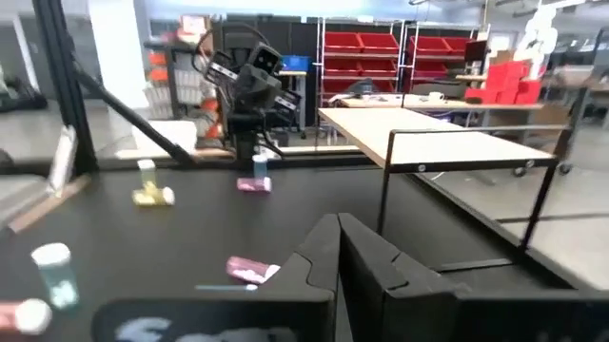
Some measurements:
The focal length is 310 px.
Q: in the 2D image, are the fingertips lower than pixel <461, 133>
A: yes
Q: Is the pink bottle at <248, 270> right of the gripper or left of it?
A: left
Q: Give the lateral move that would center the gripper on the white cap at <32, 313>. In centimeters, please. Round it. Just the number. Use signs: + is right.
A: -27
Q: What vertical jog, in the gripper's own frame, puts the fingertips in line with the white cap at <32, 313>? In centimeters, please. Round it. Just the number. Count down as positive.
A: 17
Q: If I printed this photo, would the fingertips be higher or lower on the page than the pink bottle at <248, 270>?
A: higher
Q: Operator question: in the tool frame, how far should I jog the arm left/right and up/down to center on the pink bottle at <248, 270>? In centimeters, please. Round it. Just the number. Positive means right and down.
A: (-8, 18)
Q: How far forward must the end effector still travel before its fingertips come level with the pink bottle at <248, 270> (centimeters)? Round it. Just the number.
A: 20
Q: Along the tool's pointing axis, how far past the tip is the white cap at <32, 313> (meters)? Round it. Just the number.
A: 0.13
